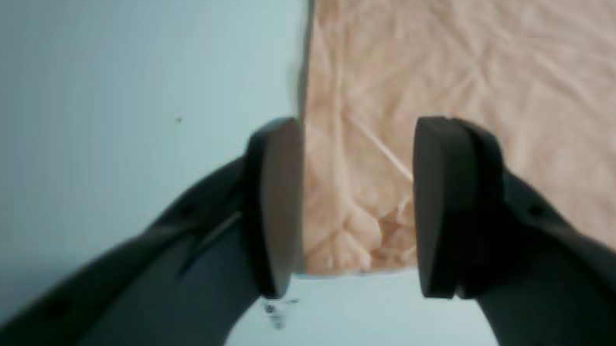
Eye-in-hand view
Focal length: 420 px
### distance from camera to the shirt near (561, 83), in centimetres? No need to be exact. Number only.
26

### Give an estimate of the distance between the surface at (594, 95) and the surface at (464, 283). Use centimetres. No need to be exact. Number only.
25

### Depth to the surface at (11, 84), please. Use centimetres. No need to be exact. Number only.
27

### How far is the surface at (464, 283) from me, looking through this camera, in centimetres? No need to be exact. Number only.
9

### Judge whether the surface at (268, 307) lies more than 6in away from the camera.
yes

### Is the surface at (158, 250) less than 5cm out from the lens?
no

